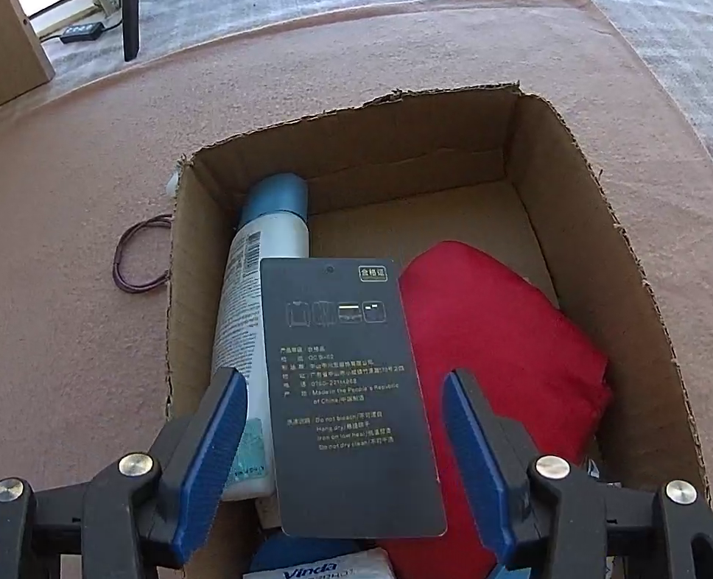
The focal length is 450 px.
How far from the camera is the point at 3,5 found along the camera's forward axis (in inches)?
10.95

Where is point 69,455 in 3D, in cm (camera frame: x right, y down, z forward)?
(-15.6, 9.4, 20.2)

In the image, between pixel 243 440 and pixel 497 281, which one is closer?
pixel 243 440

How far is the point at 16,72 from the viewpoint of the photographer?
0.342 meters

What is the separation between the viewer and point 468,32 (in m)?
0.300

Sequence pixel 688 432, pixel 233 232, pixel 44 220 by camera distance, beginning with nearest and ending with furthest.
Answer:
pixel 688 432 < pixel 233 232 < pixel 44 220

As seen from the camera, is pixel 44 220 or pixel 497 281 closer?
pixel 497 281

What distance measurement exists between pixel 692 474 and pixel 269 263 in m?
0.169

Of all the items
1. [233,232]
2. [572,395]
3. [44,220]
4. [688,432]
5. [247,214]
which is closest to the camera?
[688,432]

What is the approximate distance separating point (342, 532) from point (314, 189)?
15.9cm

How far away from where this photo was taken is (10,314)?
24.4 centimetres

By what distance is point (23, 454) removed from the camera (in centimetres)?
20.3

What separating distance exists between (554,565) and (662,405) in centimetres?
11.0

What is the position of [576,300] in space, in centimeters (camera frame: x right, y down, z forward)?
(9.8, 0.6, 18.6)

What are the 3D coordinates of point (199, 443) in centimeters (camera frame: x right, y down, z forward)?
(-3.0, 3.0, 8.1)

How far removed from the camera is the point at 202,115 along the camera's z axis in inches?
11.51

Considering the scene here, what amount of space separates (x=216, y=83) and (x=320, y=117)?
0.547 ft

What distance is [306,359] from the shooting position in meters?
0.152

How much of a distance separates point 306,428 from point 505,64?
10.79 inches

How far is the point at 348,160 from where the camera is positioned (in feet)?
0.692

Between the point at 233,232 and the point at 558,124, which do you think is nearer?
the point at 558,124

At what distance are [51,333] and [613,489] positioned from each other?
28.7 centimetres

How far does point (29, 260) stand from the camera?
26.0 cm
